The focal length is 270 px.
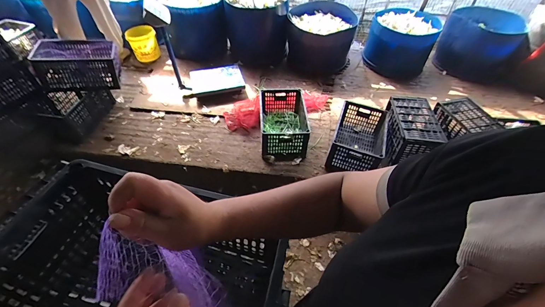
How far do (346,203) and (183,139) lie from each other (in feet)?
5.212

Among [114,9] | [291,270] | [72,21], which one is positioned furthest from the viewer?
[114,9]

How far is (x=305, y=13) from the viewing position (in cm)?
225.6

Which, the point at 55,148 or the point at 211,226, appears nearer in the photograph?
the point at 211,226

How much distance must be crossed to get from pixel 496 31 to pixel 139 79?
2.571m

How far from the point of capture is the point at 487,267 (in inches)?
5.98

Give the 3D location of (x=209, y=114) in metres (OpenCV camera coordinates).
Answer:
(-0.462, -0.287, 1.947)

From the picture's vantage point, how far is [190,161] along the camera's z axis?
5.464 ft

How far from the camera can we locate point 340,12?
2.049 m

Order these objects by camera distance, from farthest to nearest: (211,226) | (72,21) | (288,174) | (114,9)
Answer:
1. (114,9)
2. (72,21)
3. (288,174)
4. (211,226)

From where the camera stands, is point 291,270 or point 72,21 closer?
point 291,270

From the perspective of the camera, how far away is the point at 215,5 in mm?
2161

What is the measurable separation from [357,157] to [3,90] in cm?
210.1

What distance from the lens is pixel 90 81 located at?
1.720 meters

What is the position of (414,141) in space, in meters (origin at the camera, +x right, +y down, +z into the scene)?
(0.713, -0.060, 1.343)

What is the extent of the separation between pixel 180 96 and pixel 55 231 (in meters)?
1.660

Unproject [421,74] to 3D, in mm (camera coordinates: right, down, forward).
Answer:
(1121, -597, 2010)

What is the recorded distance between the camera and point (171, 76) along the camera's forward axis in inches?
84.38

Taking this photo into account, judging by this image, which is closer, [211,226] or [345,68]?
[211,226]

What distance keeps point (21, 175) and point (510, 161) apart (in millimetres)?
2228

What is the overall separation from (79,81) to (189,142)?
2.602 ft

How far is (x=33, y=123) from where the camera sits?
5.321ft

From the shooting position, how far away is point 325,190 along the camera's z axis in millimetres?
388
